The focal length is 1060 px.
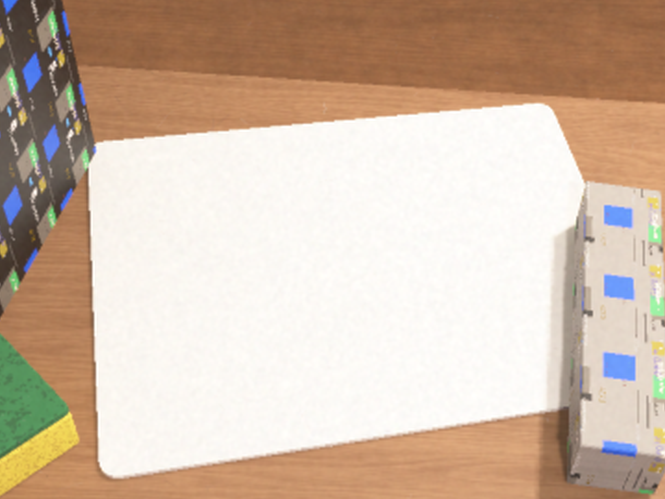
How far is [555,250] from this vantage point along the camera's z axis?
0.658 metres

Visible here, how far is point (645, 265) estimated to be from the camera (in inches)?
23.53

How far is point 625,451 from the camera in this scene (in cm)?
51.5

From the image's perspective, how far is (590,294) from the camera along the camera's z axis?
1.912 ft

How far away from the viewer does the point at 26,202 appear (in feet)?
2.057

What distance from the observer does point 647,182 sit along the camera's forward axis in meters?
0.704

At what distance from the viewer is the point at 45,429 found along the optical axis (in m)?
0.541

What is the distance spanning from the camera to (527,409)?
22.77 inches

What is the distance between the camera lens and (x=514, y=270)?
0.646 m
